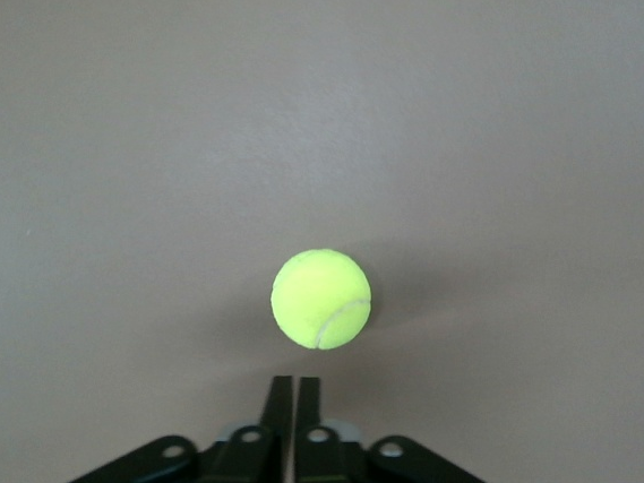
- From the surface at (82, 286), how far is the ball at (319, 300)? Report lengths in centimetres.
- ~18.6 centimetres
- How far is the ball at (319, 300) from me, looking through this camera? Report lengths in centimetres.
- ~27.3 centimetres
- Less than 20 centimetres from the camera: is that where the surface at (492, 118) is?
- nope
